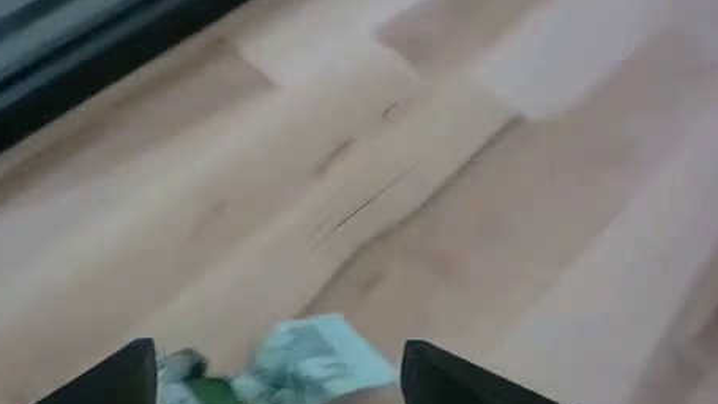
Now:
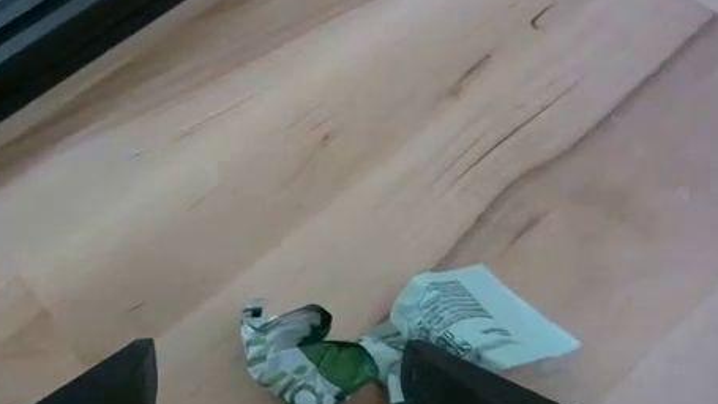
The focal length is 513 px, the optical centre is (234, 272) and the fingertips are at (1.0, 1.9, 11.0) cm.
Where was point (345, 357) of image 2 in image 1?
[217, 390]
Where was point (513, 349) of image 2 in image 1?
[347, 380]
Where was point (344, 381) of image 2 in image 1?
out of view
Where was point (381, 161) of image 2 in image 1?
[260, 228]
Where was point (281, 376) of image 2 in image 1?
out of view
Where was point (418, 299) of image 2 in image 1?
[279, 341]
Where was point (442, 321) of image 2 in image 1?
[295, 358]
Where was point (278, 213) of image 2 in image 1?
[175, 272]
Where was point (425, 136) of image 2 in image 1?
[296, 207]
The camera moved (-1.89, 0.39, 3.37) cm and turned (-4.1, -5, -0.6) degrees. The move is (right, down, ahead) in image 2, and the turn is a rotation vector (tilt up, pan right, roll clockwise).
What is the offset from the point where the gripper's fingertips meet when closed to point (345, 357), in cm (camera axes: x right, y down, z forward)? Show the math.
Same point in image 1: (217, 390)
Lens distortion: small
Corrected for the turn = (217, 390) rotated by (4.1, 5, 0.6) degrees = (261, 352)
Shift in x = 261 - 345 = -84 px
Pixels from centre = 261 - 234 = 27 px
Depth = (focal length · move right - pixels from centre · move ahead) / shift = (513 · (-1.89) - 27 · 3.37) / (-84) = (-969.57 - 90.99) / (-84) = -1060.56 / (-84) = 12.6 cm
Right of the camera = (x - centre x) · depth / focal length = (345 - 234) · 12.6 / 513 = 2.7 cm
Down from the camera = (y - centre y) · depth / focal length = (357 - 272) · 12.6 / 513 = 2.1 cm
From the fingertips = (right, down, depth) - fingertips = (2.7, 2.1, 12.6) - (1.0, 1.9, 11.0) = (1.7, 0.2, 1.6) cm
Between the fingers? maybe
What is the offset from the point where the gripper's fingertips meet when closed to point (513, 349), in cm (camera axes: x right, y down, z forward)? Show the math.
Same point in image 1: (347, 380)
Lens distortion: small
Corrected for the turn = (347, 380) rotated by (4.1, 5, 0.6) degrees = (392, 346)
Shift in x = 392 - 513 = -121 px
Pixels from centre = 392 - 234 = 158 px
Depth = (focal length · move right - pixels from centre · move ahead) / shift = (513 · (-1.89) - 158 · 3.37) / (-121) = (-969.57 - 532.46) / (-121) = -1502.03 / (-121) = 12.4 cm
Right of the camera = (x - centre x) · depth / focal length = (513 - 234) · 12.4 / 513 = 6.7 cm
Down from the camera = (y - centre y) · depth / focal length = (349 - 272) · 12.4 / 513 = 1.9 cm
From the fingertips = (right, down, depth) - fingertips = (6.7, 1.9, 12.4) - (1.0, 1.9, 11.0) = (5.7, 0.0, 1.4) cm
Between the fingers? no
